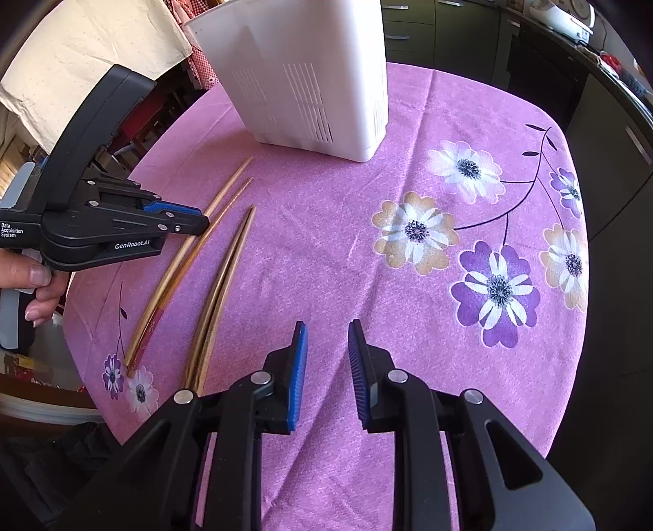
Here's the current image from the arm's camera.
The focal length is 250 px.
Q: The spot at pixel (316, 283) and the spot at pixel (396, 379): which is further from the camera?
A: the spot at pixel (316, 283)
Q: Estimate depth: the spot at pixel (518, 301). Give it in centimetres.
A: 13.3 centimeters
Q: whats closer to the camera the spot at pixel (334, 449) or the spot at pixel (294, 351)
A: the spot at pixel (294, 351)
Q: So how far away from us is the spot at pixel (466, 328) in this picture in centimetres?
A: 13.7 centimeters
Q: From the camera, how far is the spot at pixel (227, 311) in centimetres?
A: 17.4 centimeters
